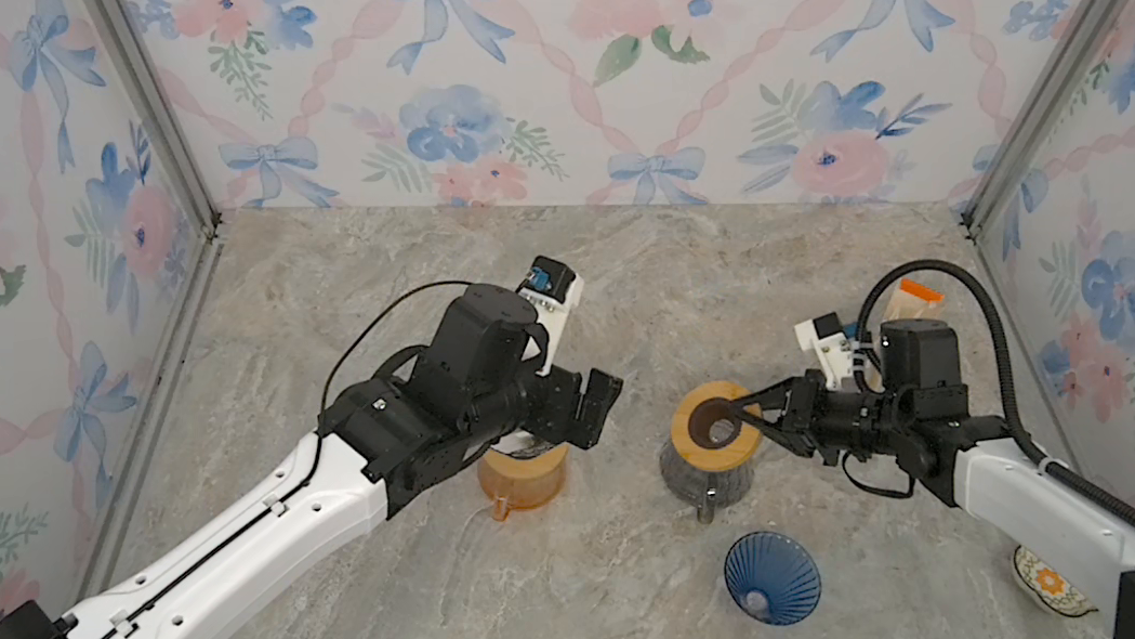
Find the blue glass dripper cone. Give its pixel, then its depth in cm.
(773, 581), 84.7 cm
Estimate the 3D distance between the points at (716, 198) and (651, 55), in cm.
28.2
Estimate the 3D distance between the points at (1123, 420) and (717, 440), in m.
0.518
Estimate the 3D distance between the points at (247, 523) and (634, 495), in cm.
56.1
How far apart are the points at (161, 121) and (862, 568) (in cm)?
104.2
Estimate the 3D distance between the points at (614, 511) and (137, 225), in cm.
72.8
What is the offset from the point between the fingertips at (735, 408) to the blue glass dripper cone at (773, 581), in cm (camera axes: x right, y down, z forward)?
3.6, 17.8, -1.6
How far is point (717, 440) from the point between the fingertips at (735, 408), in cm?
3.9
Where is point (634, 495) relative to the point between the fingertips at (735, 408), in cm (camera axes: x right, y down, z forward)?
-9.8, 11.3, 8.5
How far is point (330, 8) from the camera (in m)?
1.012
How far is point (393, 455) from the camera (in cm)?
51.7
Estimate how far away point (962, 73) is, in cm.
107.9
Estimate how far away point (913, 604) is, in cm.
86.9
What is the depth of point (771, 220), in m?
1.231
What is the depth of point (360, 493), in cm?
49.7
